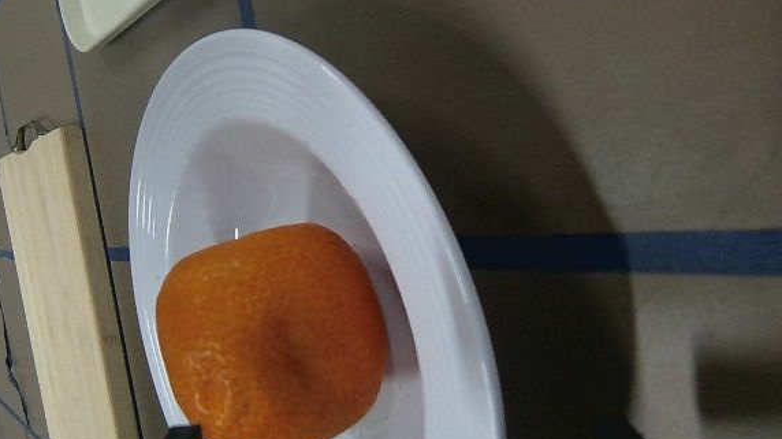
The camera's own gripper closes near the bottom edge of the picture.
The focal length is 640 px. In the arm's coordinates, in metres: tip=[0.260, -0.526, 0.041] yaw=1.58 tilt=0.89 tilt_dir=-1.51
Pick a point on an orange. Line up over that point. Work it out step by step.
Orange: at (270, 322)
Spot straight below the gripper: (428, 419)
Offset right in the picture: about -0.035 m
Offset up in the picture: about 0.024 m
Picture right, in the arm's axes = (cos(yaw), sin(yaw)) = (cos(1.58), sin(1.58)) = (-0.009, 1.000)
Picture up, in the arm's axes = (-sin(yaw), cos(yaw)) = (-1.000, -0.009)
Move = offset right * picture right + offset up * picture up = -0.035 * (-0.009, 1.000) + 0.024 * (-1.000, -0.009) = (-0.024, -0.035) m
Goal = tip + move = (0.260, -0.526) + (-0.024, -0.035) = (0.236, -0.561) m
Length of the move = sqrt((-0.024)^2 + (-0.035)^2) = 0.042 m
Lined up to begin with (within 0.02 m)? 0.042 >= 0.02, so no
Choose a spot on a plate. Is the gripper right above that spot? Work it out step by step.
Plate: at (257, 137)
Spot straight below the gripper: (428, 419)
Offset right in the picture: about -0.084 m
Offset up in the picture: about 0.073 m
Picture right, in the arm's axes = (cos(yaw), sin(yaw)) = (cos(1.58), sin(1.58)) = (-0.009, 1.000)
Picture up, in the arm's axes = (-sin(yaw), cos(yaw)) = (-1.000, -0.009)
Move = offset right * picture right + offset up * picture up = -0.084 * (-0.009, 1.000) + 0.073 * (-1.000, -0.009) = (-0.072, -0.085) m
Goal = tip + move = (0.260, -0.526) + (-0.072, -0.085) = (0.188, -0.611) m
Length of the move = sqrt((-0.072)^2 + (-0.085)^2) = 0.111 m
Lined up (within 0.02 m)? 0.111 >= 0.02, so no
